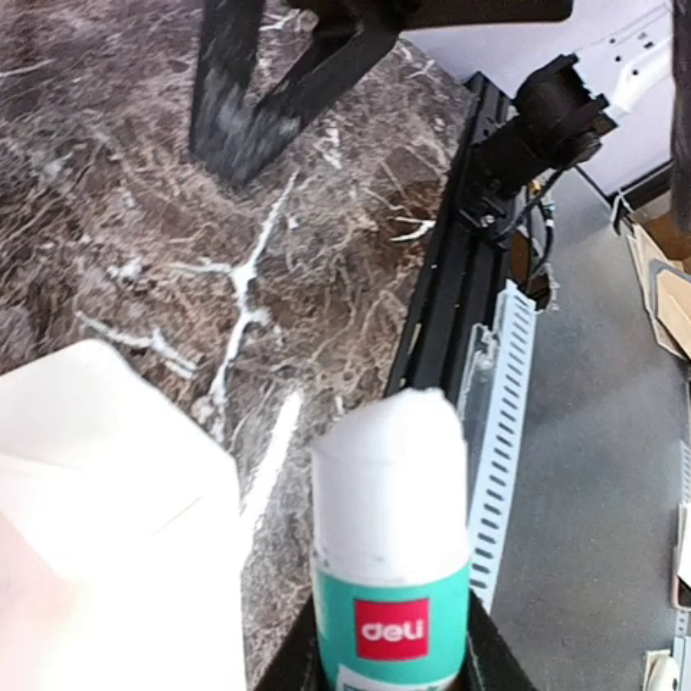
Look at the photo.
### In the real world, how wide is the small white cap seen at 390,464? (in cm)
In reality, the small white cap seen at 390,464 is 1.9 cm wide.

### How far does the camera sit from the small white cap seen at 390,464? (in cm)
The z-distance from the camera to the small white cap seen at 390,464 is 5.7 cm.

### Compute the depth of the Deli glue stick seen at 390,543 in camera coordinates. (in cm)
In camera coordinates, the Deli glue stick seen at 390,543 has a depth of 5.6 cm.

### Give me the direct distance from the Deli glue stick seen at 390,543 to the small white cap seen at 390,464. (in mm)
The small white cap seen at 390,464 lies at a distance from the Deli glue stick seen at 390,543 of about 10 mm.

